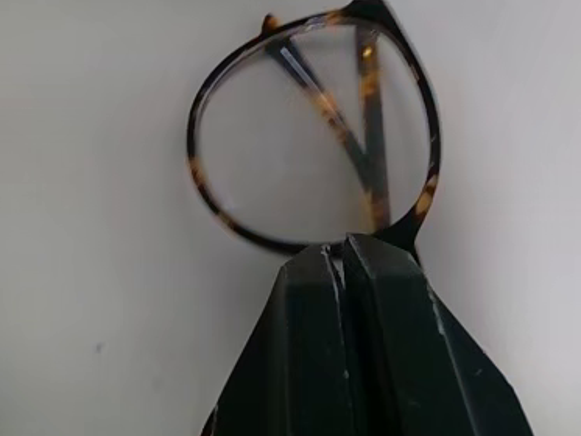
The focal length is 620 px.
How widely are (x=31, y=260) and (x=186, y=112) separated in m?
0.040

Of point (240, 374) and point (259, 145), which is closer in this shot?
point (240, 374)

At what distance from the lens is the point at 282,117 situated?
0.418 ft

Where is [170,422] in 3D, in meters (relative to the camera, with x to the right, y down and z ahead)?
(-0.020, 0.034, 0.101)

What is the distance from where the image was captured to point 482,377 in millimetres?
65

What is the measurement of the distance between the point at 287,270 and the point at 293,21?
2.88 inches

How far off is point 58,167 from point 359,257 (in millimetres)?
59

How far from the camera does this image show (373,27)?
0.473 ft

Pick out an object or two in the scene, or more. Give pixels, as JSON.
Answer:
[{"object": "round-lensed glasses", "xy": [315, 136]}]

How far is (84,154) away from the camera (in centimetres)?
11.0

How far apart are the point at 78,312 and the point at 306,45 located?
0.074 m

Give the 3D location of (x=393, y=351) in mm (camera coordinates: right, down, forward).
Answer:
(11, 14, 64)

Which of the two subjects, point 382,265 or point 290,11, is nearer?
point 382,265

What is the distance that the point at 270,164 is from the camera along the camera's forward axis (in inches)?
4.84

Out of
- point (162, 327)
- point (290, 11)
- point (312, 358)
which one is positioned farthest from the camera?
point (290, 11)

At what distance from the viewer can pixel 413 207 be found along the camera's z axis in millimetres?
129

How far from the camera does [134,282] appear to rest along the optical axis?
10.6 centimetres

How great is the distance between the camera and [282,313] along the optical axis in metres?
0.071
